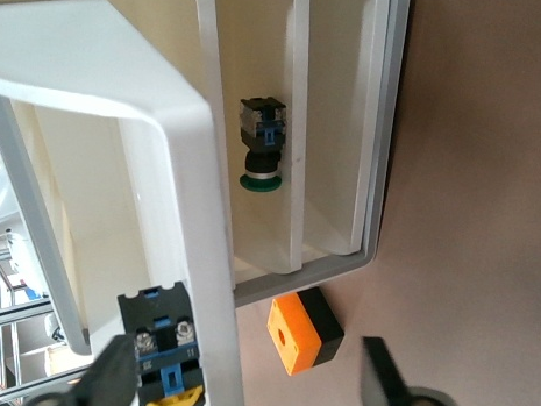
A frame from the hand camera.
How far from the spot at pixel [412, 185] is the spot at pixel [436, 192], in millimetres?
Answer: Approx. 30 mm
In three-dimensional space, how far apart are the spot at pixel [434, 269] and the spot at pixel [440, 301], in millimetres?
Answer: Approx. 28 mm
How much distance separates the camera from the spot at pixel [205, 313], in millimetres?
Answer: Approx. 152 mm
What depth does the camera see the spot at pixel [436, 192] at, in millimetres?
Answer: Approx. 354 mm
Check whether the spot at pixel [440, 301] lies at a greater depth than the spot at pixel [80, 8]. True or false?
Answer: True
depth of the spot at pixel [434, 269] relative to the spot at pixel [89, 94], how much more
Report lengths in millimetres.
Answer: Approx. 252 mm
